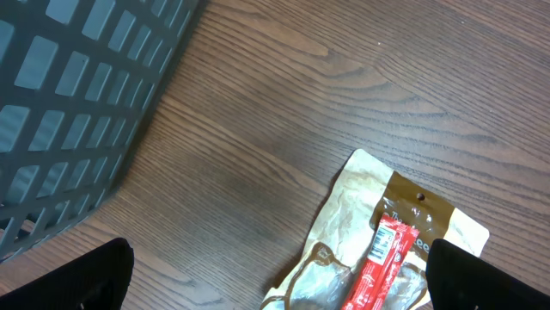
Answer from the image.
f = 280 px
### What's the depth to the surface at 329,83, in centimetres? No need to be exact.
29

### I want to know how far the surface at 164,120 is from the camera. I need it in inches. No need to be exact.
12

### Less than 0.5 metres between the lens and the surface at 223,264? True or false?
True

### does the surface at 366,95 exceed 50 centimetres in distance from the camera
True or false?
False

